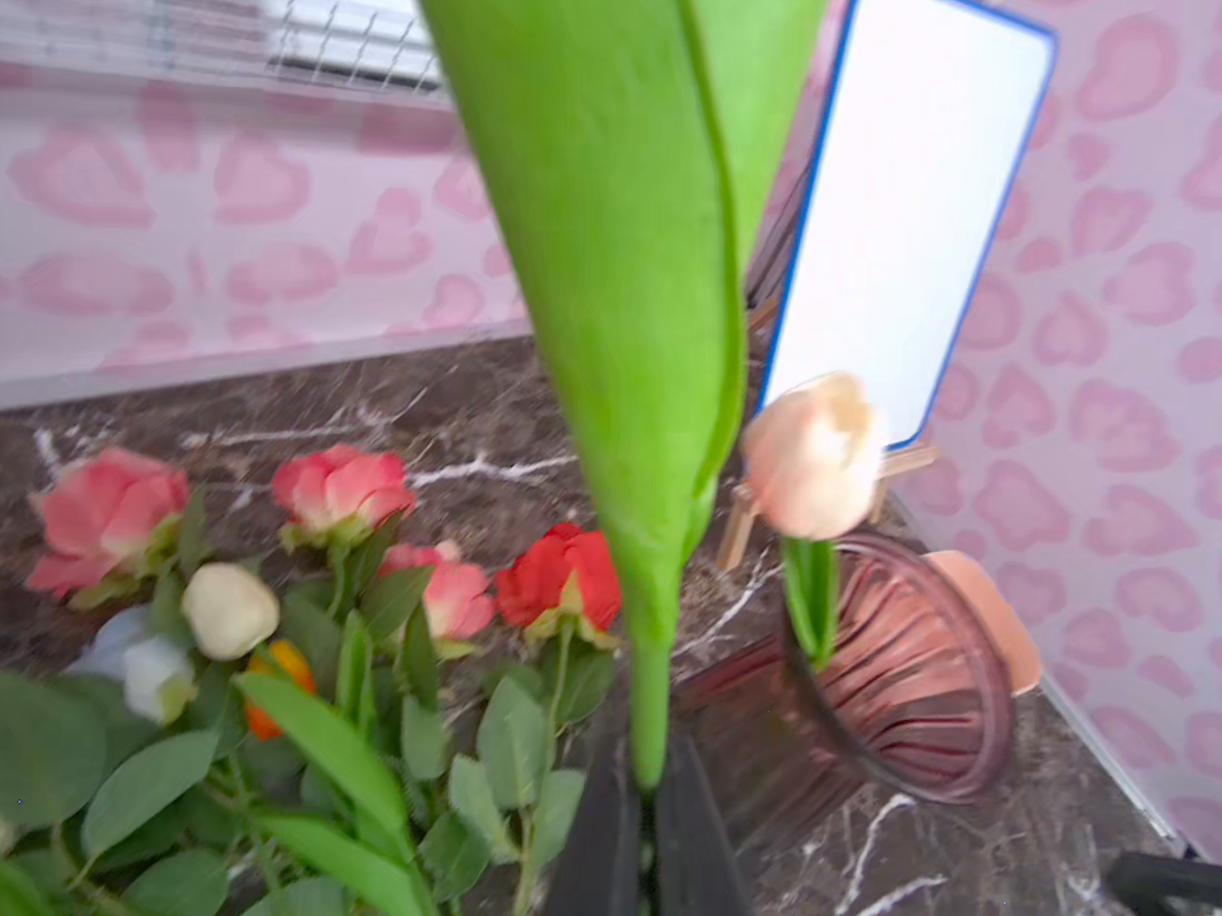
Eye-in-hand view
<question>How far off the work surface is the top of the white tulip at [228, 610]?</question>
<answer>6 centimetres</answer>
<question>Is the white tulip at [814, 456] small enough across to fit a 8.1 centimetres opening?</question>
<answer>yes</answer>
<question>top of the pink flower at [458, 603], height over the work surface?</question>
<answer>5 centimetres</answer>
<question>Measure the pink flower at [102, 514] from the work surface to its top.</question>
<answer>6 centimetres</answer>
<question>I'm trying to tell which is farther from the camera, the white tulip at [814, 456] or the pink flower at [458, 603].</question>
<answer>the pink flower</answer>
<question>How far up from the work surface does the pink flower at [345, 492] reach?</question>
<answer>7 centimetres</answer>
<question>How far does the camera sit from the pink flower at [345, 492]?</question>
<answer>36 centimetres</answer>
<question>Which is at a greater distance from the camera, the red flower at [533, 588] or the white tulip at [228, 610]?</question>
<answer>the red flower</answer>
